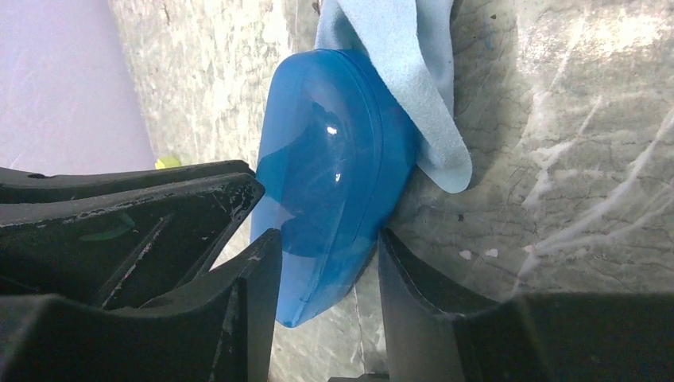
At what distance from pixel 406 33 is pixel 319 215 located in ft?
0.222

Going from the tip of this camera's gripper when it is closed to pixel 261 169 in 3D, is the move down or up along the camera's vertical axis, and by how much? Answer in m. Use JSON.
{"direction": "up", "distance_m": 0.028}

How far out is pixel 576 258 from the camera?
95mm

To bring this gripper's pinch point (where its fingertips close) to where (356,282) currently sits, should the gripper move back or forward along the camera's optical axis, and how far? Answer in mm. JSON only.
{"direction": "forward", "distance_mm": 33}

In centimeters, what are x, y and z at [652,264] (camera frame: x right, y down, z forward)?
(7.4, 1.8, 8.1)

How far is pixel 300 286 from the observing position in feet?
0.484

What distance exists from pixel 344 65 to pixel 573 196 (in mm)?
75

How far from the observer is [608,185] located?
8.4 cm

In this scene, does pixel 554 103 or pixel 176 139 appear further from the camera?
pixel 176 139

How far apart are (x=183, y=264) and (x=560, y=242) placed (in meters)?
0.132

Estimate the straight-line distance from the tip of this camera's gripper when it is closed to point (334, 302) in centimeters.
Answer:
3.7

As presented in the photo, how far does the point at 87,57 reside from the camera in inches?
20.57

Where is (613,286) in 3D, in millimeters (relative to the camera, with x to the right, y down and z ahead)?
(71, 26, 89)

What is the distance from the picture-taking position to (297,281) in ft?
0.484

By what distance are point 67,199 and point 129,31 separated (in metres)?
0.409

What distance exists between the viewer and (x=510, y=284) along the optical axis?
0.372ft

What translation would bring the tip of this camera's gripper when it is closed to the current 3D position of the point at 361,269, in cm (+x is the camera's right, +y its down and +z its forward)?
(1.4, 1.8, 1.1)

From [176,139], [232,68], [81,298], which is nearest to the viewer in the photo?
[81,298]

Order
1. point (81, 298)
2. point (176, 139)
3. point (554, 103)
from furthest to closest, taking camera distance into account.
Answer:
point (176, 139) → point (81, 298) → point (554, 103)

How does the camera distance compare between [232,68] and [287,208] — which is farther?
[232,68]

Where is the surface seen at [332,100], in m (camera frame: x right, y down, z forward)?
(-0.003, -0.028, 0.109)

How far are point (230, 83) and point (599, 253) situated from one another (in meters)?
0.229

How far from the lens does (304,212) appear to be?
13.1 centimetres

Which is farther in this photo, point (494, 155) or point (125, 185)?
point (125, 185)

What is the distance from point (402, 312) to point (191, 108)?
0.310m

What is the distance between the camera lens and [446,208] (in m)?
0.125

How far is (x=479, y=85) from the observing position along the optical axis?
0.102 metres
